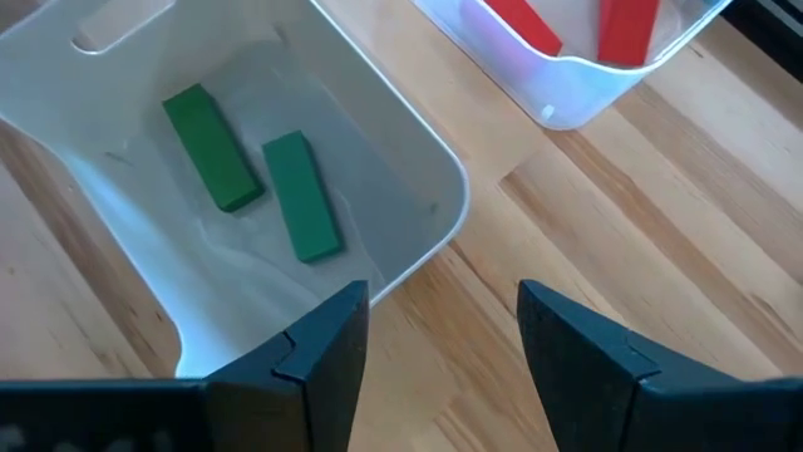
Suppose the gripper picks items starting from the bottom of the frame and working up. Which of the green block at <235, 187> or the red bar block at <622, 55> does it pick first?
the green block
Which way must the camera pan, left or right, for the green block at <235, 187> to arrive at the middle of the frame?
left
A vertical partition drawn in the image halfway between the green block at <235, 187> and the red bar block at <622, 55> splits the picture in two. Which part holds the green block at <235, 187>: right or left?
left
